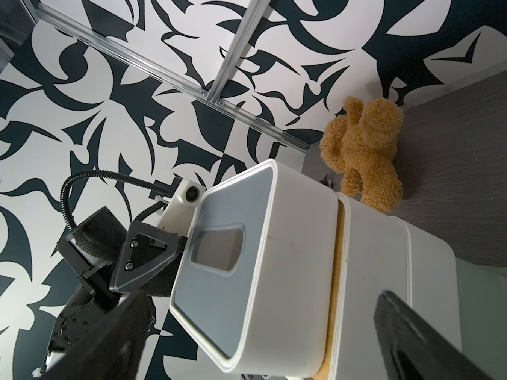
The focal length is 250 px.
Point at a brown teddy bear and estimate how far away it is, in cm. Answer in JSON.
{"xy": [360, 145], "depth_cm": 56.1}
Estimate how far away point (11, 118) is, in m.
0.672
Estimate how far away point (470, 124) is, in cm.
45.0
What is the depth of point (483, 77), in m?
0.477
